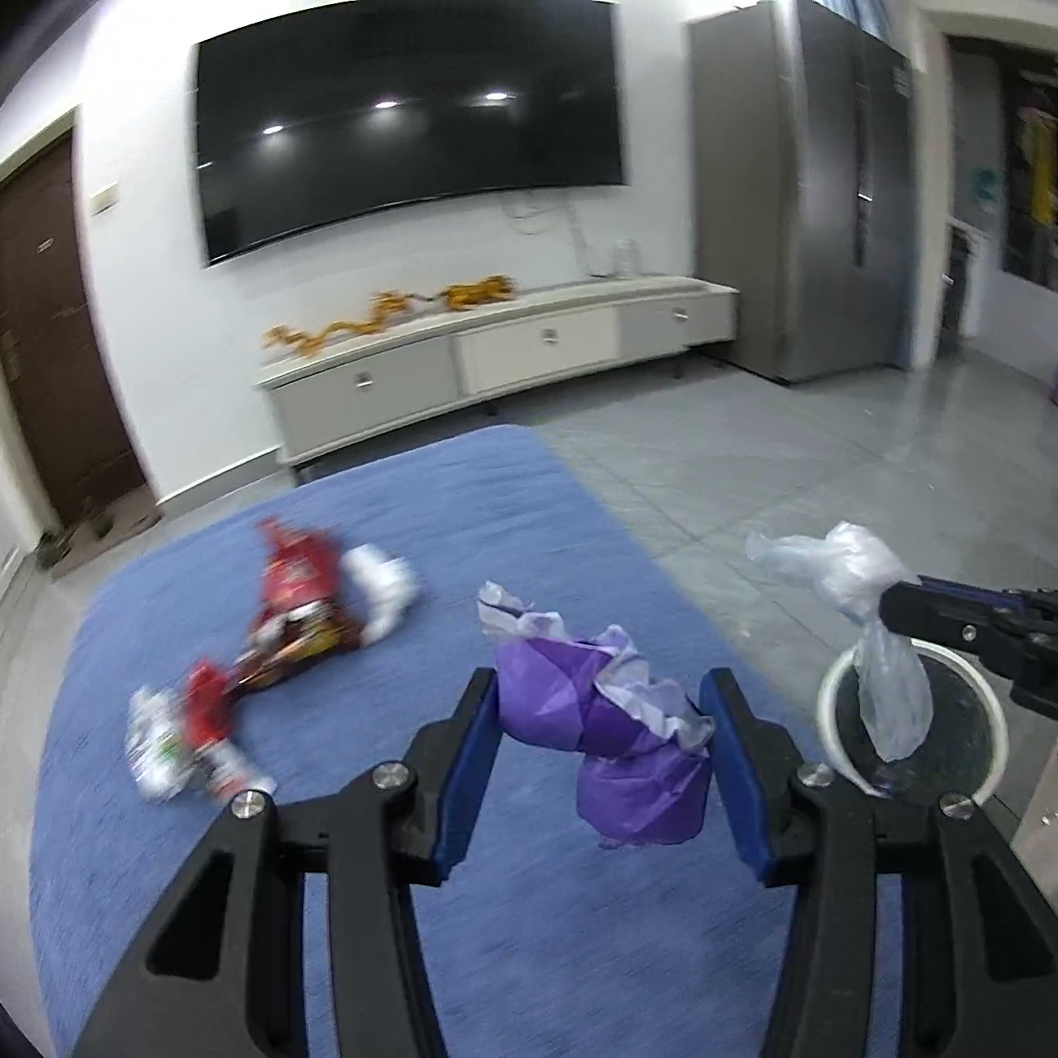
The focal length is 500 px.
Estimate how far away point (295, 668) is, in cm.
29.6
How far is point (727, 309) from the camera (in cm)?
194.9
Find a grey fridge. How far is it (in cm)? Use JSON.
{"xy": [799, 188], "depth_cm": 139.8}
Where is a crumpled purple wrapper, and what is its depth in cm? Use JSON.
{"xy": [612, 733], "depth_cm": 10.9}
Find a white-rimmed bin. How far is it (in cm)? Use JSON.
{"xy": [832, 717], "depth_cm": 47.3}
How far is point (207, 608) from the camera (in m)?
0.34
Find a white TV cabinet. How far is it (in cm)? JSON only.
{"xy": [490, 359], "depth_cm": 155.8}
